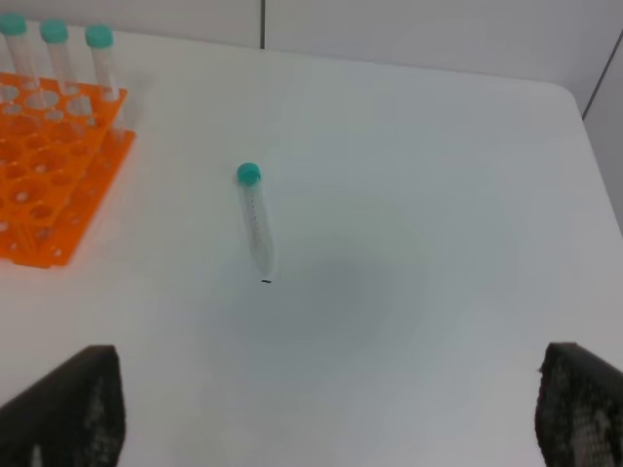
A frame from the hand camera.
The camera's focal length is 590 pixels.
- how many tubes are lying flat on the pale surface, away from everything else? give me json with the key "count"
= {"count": 1}
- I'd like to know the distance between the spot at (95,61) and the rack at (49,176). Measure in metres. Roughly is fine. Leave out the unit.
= 0.12
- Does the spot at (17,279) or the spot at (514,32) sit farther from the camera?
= spot at (514,32)
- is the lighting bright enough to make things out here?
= yes, the scene is evenly lit and easy to make out.
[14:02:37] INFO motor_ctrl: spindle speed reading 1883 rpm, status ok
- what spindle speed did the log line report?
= 1883 rpm
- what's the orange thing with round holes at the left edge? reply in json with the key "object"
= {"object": "tube rack"}
